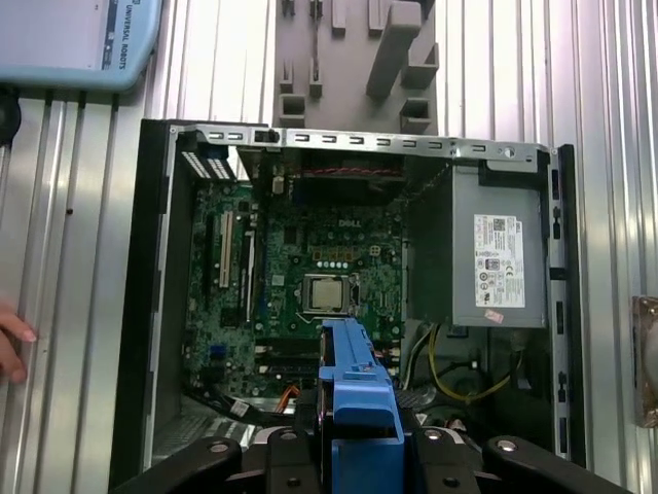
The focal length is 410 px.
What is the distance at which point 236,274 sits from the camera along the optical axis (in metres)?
0.466

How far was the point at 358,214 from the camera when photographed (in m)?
0.487

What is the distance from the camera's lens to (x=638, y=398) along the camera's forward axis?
502 millimetres

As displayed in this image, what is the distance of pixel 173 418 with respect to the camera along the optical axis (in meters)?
0.418

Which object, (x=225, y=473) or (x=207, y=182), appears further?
(x=207, y=182)

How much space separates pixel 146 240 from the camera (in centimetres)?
31.2

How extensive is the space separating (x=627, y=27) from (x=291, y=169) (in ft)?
1.788

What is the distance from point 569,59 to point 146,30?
548mm

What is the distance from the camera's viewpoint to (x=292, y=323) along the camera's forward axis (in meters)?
0.465

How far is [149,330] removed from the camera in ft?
0.999

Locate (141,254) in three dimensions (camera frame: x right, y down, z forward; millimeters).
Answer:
(-142, 1, 310)

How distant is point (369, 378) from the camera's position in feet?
0.454

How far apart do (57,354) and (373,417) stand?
47.7cm

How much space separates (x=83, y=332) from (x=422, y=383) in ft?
1.300

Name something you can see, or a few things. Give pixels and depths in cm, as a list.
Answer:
- power supply (494, 258): 34.4 cm
- motherboard (297, 258): 47.5 cm
- bracket (356, 396): 12.3 cm

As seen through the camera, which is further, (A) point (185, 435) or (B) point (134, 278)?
(A) point (185, 435)

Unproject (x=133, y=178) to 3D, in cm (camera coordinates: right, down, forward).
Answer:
(-23.7, -9.1, 49.4)

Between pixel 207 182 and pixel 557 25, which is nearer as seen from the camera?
pixel 207 182
